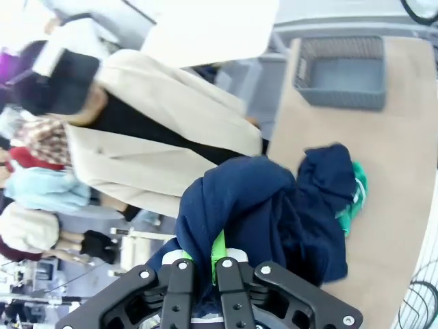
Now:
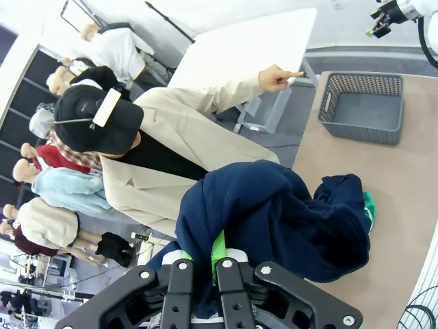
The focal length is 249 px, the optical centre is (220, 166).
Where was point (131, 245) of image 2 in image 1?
[114, 241]
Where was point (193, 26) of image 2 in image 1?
[156, 9]
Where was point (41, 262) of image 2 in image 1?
[28, 268]
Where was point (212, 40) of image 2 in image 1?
[176, 20]
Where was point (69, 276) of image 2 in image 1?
[57, 279]
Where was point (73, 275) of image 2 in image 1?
[61, 278]
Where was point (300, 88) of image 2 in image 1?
[271, 64]
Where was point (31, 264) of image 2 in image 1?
[19, 272]
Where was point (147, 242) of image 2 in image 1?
[129, 236]
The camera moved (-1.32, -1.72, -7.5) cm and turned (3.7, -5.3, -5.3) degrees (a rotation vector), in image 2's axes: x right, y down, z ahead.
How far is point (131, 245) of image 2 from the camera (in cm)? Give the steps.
Match in image 1: (114, 241)
Lens distortion: too large to triangulate
Depth by eye ≈ 304.5 cm
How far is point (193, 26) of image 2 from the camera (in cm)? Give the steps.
Match in image 1: (156, 9)
Lens distortion: too large to triangulate
Depth by eye ≈ 257.9 cm
